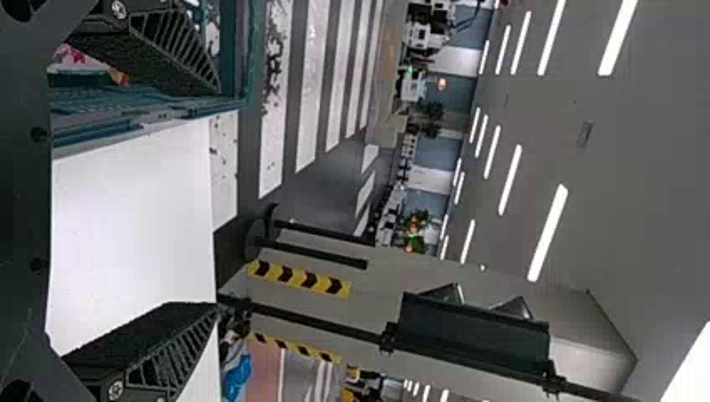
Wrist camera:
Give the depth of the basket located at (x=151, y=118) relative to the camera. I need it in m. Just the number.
0.31
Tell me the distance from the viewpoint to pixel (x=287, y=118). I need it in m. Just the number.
2.93
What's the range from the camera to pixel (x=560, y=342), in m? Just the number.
2.37
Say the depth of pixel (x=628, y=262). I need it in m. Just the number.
2.57
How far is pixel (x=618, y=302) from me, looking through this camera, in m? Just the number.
2.59
